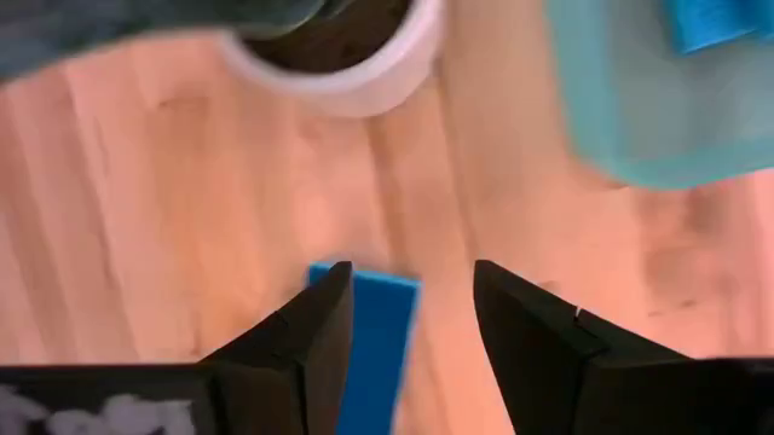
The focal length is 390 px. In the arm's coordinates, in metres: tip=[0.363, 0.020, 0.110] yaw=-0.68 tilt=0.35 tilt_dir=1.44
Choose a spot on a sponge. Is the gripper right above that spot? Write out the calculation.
Sponge: at (373, 351)
Going straight down, the gripper lands at: (441, 234)
Gap right in the picture ≈ -0.037 m
Gap up in the picture ≈ -0.067 m
Picture right, in the arm's axes = (cos(yaw), sin(yaw)) = (cos(-0.68), sin(-0.68)) = (0.778, -0.629)
Picture up, in the arm's axes = (-sin(yaw), cos(yaw)) = (0.629, 0.778)
Move = gap right × picture right + gap up × picture up = -0.037 × (0.778, -0.629) + (-0.067) × (0.629, 0.778) = (-0.071, -0.029) m
Goal = tip + move = (0.363, 0.020) + (-0.071, -0.029) = (0.292, -0.009) m
Length of the move = √((-0.071)² + (-0.029)²) = 0.077 m
Lined up (within 0.02 m)? 0.077 ≥ 0.02, so no
